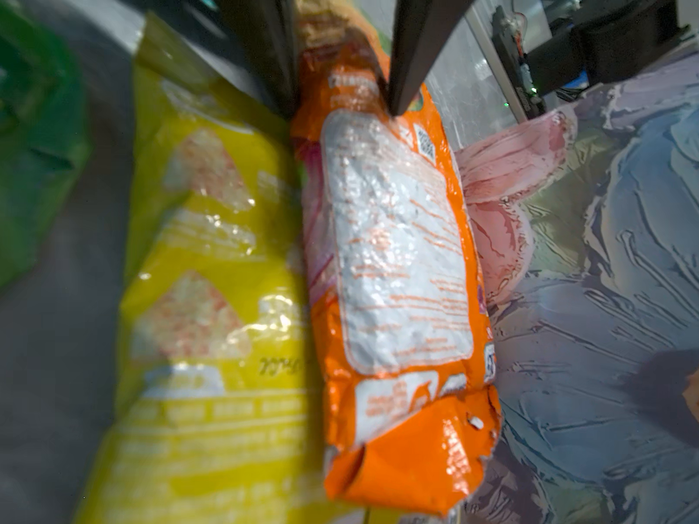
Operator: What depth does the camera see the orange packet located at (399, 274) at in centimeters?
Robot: Roughly 7.2 cm.
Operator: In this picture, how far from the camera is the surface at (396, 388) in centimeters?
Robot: The surface at (396, 388) sits about 6.4 cm away.
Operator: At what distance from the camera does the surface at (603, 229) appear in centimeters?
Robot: Somewhere near 12.9 cm.
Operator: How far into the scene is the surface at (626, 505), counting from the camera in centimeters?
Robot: Maybe 11.8 cm.
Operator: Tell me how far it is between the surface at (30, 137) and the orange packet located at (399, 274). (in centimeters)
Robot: They're about 8.5 cm apart.
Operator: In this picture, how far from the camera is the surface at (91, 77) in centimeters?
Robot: Approximately 7.4 cm.
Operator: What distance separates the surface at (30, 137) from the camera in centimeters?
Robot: That's 6.1 cm.
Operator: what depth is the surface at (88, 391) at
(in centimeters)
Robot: Its depth is about 6.4 cm.
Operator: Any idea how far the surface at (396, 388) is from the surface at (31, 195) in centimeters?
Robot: Somewhere around 8.6 cm.
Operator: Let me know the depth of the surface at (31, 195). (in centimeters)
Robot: It's 6.0 cm away.
